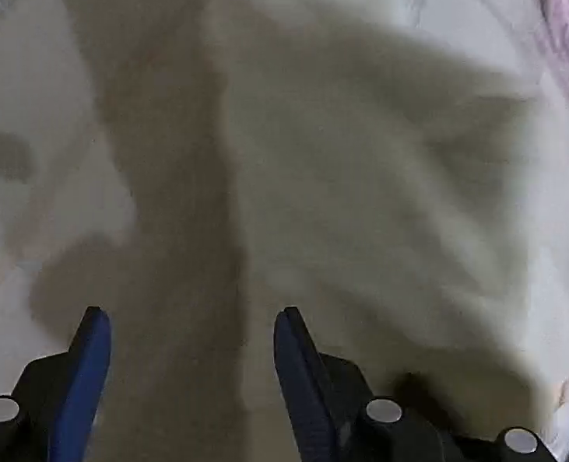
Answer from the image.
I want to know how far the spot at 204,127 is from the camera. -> 25.9cm
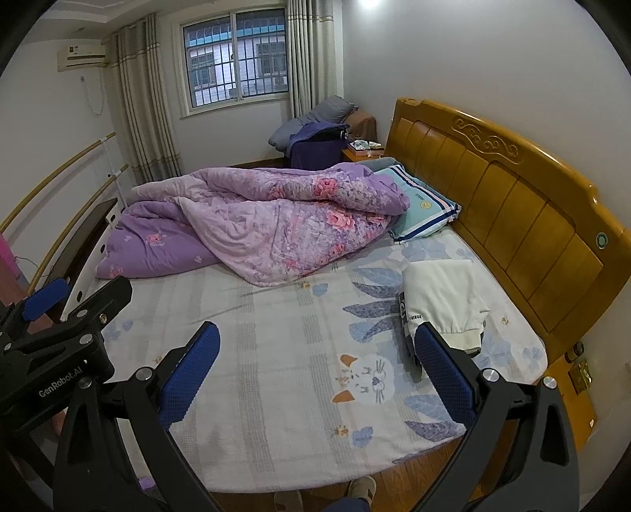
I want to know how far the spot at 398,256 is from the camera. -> 104.1cm
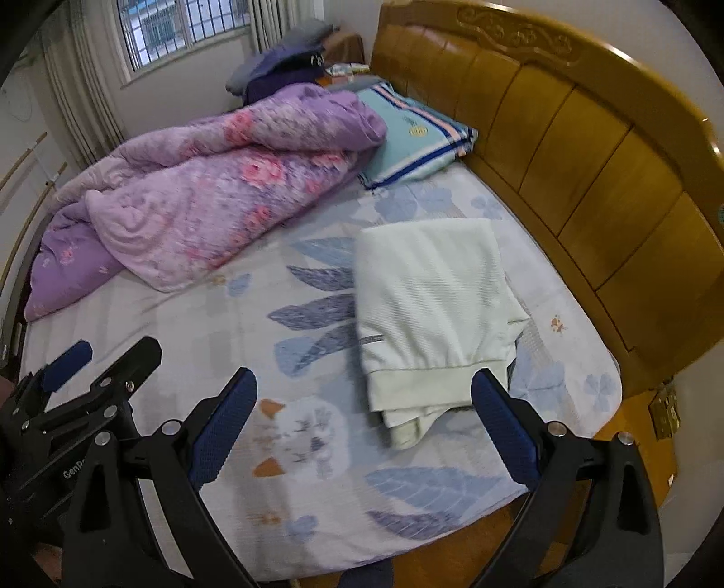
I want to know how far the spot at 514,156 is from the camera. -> 61.8cm
